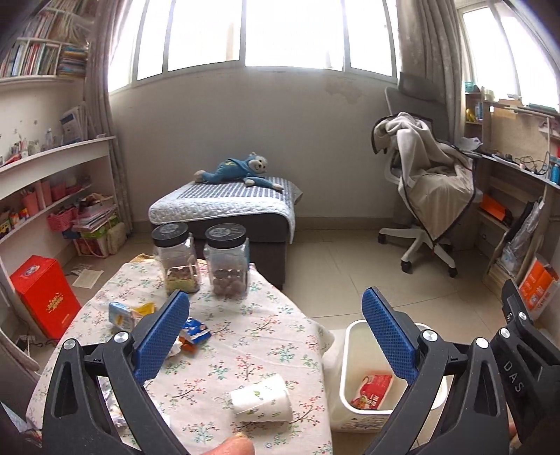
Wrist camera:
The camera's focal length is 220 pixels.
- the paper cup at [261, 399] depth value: 24 centimetres
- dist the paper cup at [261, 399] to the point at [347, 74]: 150 centimetres
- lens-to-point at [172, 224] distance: 49 centimetres
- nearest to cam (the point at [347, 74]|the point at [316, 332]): the point at [316, 332]
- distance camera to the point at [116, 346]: 6 centimetres
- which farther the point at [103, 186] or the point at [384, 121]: the point at [103, 186]
